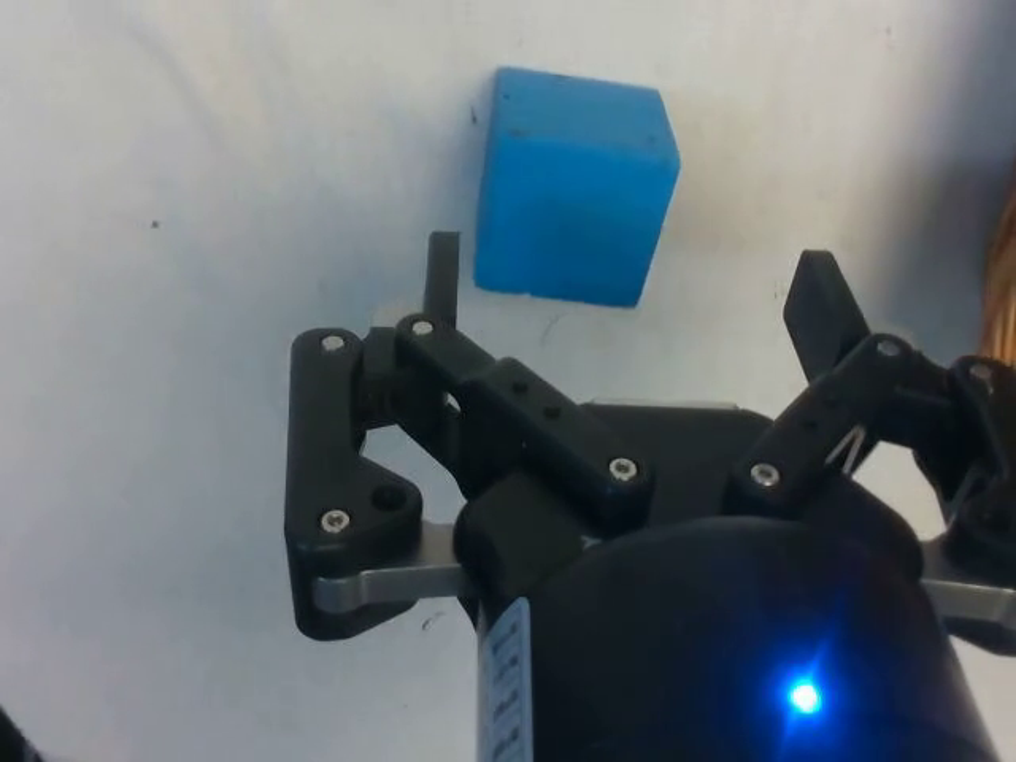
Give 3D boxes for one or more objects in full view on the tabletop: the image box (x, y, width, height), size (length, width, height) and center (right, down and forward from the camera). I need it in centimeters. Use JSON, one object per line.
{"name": "blue cube", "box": [475, 68, 204, 238], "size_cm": [5.1, 5.1, 5.1], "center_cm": [1.7, -5.9, 29.1]}

